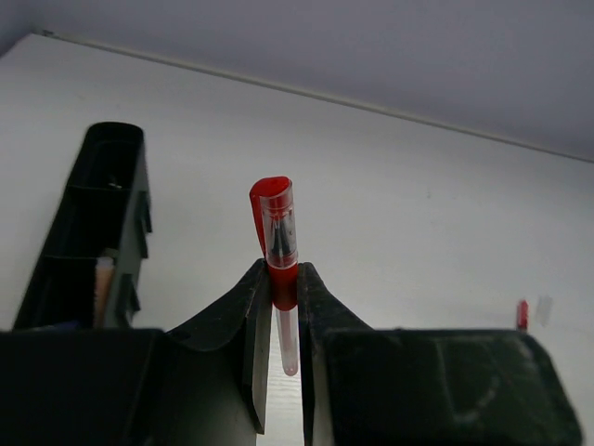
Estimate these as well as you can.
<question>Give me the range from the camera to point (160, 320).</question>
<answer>34 cm</answer>
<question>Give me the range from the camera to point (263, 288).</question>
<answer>11 cm</answer>
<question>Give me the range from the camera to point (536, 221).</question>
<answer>56 cm</answer>
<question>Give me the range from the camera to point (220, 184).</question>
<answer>46 cm</answer>
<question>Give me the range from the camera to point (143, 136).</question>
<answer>34 cm</answer>
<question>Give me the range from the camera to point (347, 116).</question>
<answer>63 cm</answer>
